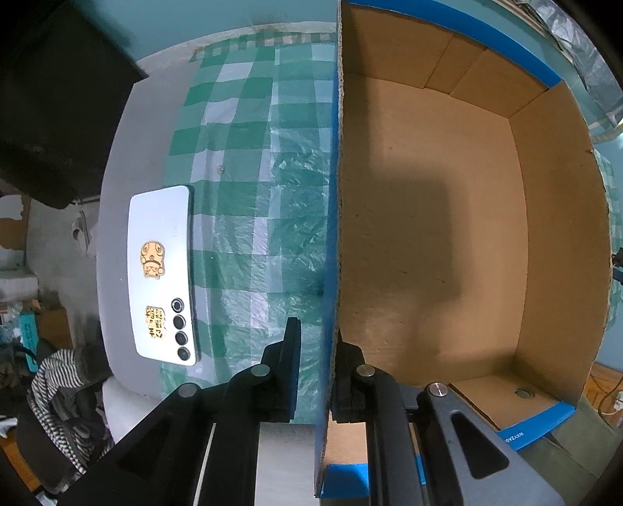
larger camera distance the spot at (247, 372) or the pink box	Not in frame.
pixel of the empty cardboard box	(435, 218)
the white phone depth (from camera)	178mm.
